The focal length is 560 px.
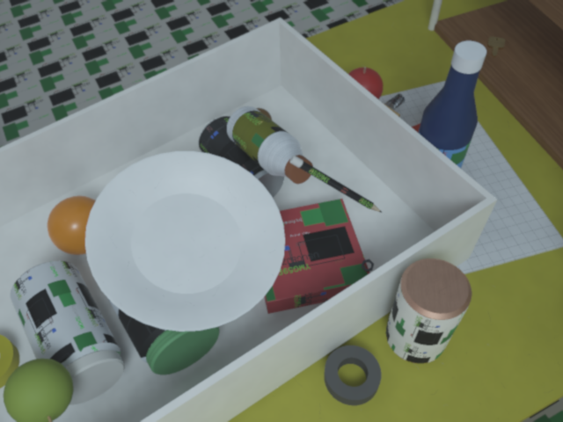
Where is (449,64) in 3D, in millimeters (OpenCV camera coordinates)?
(268, -234, 909)

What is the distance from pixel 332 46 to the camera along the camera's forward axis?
3.102 feet

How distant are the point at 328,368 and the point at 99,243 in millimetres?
277

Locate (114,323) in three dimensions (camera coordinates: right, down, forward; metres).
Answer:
(-0.198, 0.135, 0.651)

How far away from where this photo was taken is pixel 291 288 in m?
0.639

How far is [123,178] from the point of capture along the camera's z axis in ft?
1.982

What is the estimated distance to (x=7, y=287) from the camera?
682 mm

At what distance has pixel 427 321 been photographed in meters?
0.534

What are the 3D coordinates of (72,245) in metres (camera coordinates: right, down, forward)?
(-0.254, 0.042, 0.663)

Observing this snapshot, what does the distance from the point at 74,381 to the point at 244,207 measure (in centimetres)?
25.3

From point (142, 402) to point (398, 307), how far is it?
29.1 cm

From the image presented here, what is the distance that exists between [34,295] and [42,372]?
0.119 m

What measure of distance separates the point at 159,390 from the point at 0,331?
21.4 cm

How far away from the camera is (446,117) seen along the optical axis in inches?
24.36

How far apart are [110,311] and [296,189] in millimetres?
291

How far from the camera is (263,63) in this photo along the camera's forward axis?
0.827 metres

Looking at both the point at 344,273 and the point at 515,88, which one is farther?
the point at 515,88

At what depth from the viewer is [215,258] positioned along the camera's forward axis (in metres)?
0.597

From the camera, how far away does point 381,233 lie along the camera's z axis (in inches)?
28.23
